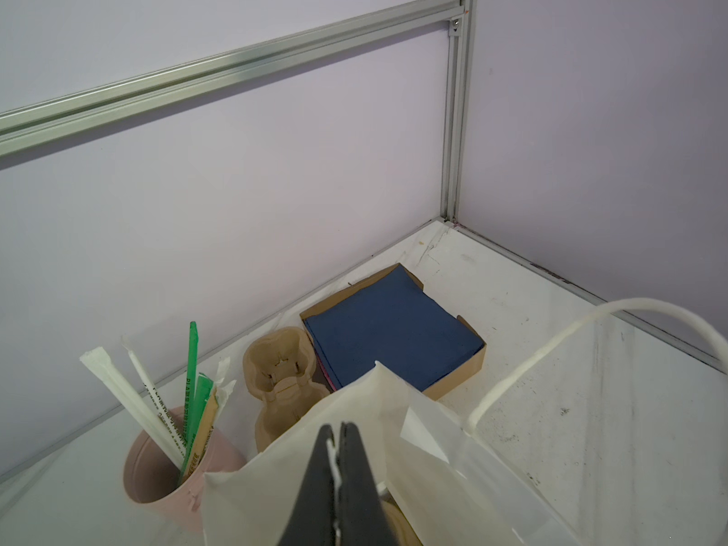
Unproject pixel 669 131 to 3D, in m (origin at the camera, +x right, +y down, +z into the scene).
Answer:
(0.391, -0.172, 0.430)

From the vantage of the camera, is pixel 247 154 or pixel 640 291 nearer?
pixel 247 154

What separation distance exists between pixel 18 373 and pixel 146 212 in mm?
278

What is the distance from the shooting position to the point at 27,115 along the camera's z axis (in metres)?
0.279

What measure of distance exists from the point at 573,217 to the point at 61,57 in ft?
2.441

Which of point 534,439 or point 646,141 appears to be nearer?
point 534,439

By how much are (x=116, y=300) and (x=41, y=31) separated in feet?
1.005

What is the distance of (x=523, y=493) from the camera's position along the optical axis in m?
0.153

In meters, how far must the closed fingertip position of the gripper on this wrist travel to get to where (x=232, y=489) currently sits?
0.101

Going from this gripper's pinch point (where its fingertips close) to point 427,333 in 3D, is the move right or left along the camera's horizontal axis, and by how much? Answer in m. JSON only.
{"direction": "right", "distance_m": 0.103}

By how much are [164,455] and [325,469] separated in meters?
0.383

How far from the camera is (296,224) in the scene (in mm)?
554

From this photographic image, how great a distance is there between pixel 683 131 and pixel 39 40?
0.736 meters

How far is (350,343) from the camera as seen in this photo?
48.3cm

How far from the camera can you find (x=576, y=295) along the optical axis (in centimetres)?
56.0

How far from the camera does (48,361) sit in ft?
1.338

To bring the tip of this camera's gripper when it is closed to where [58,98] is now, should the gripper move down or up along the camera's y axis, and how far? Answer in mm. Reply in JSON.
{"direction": "up", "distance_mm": 221}

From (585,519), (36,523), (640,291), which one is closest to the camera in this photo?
(585,519)

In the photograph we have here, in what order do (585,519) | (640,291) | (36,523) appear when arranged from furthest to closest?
1. (640,291)
2. (36,523)
3. (585,519)

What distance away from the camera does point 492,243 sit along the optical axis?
2.424ft

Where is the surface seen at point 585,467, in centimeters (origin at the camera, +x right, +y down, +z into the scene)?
(25.1, 20.8, 37.8)

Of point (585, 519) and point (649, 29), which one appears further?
point (649, 29)

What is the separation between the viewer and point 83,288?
0.394 meters

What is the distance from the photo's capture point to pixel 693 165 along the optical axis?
428 mm

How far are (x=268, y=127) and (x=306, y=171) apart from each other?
0.093 metres

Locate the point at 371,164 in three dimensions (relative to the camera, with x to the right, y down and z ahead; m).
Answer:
(0.011, -0.196, 0.594)

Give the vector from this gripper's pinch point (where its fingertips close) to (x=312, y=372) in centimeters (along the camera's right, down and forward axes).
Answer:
(-6.7, 8.4, 34.4)
